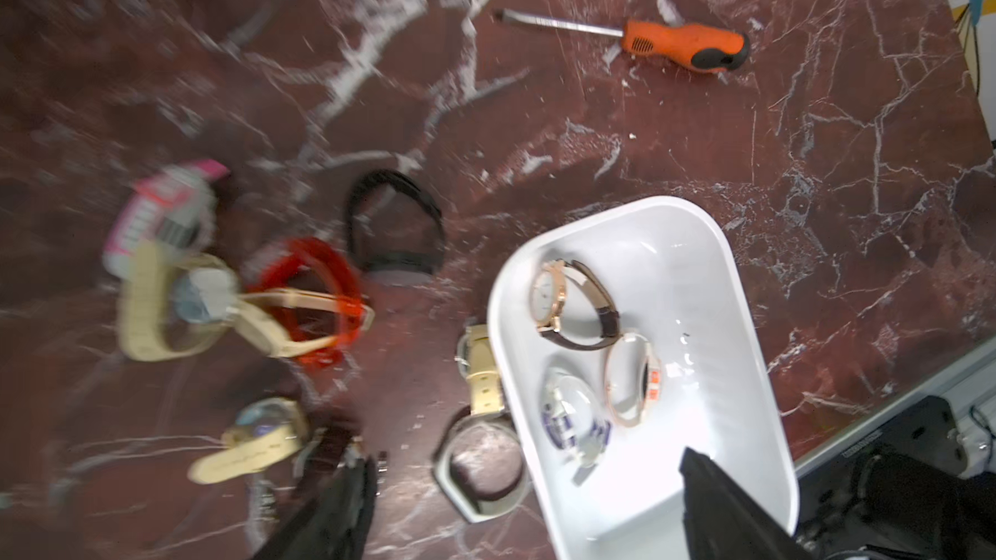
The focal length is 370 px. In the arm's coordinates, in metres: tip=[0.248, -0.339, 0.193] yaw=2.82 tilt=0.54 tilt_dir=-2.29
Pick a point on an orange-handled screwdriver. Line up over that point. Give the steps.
Orange-handled screwdriver: at (704, 49)
Going straight down, the gripper lands at: (479, 360)
Offset right in the picture ≈ 0.176 m
Offset up in the picture ≈ 0.206 m
Picture right, in the arm's axes = (cos(yaw), sin(yaw)) = (cos(2.82), sin(2.82)) = (-0.949, 0.316)
Picture up, in the arm's axes = (-sin(yaw), cos(yaw)) = (-0.316, -0.949)
Move = offset right * picture right + offset up * picture up = 0.176 * (-0.949, 0.316) + 0.206 * (-0.316, -0.949) = (-0.232, -0.140) m
Goal = tip + move = (0.248, -0.339) + (-0.232, -0.140) = (0.016, -0.479) m
Distance to move = sqrt((-0.232)^2 + (-0.140)^2) = 0.271 m
Lined up to begin with (within 0.02 m)? 0.271 >= 0.02, so no
